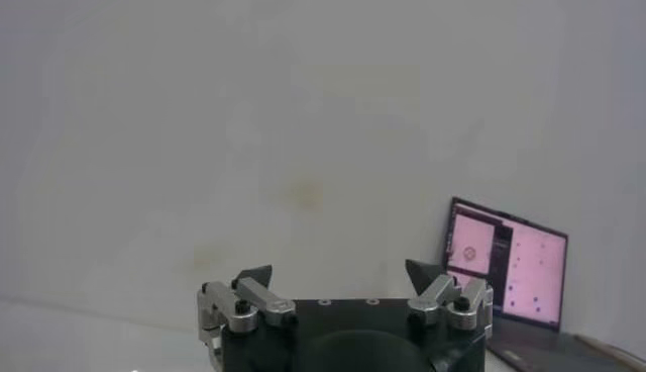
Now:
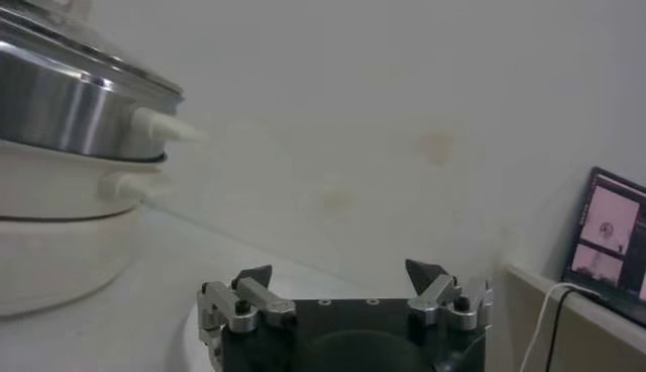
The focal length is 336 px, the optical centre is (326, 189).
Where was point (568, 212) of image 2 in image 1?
[436, 241]
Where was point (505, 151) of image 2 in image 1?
[371, 191]
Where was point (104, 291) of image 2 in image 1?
out of view
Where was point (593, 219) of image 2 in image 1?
[457, 246]
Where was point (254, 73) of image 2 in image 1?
[101, 137]
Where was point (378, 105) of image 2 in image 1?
[240, 159]
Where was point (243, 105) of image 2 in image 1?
[91, 172]
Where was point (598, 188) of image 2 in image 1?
[458, 216]
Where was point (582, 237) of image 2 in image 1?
[450, 263]
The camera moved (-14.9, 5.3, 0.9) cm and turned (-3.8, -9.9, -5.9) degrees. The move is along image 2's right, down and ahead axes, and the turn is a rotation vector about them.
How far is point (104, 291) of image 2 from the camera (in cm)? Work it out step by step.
Same point in image 1: out of view, so can't triangulate
Estimated depth ≈ 35.3 cm
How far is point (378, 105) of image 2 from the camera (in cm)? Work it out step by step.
Same point in image 1: (240, 159)
Lens distortion: small
Without the rotation = (240, 159) rotated by (3.8, 9.9, 5.9) degrees = (304, 132)
Disparity in x = 304 - 378 = -74 px
Pixels from centre = 304 - 326 = -22 px
Depth = (focal length * move right - pixels from centre * move ahead) / disparity = (336 * (-14.9) - (-22) * 0.9) / (-74) = (-5006.4 - (-19.8)) / (-74) = -4986.6 / (-74) = 67.4 cm
